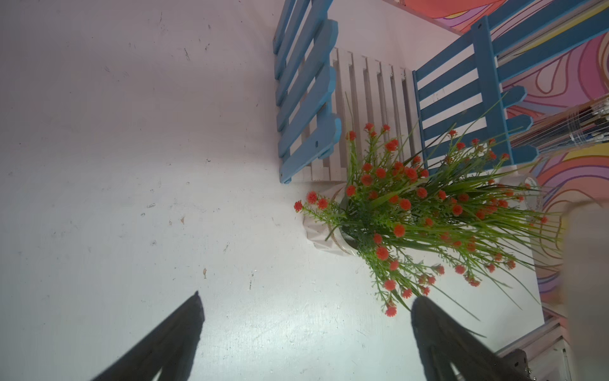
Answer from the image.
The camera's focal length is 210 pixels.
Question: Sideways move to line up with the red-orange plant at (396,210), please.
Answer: right 8.2cm

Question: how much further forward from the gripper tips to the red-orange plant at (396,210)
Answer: 10.0cm

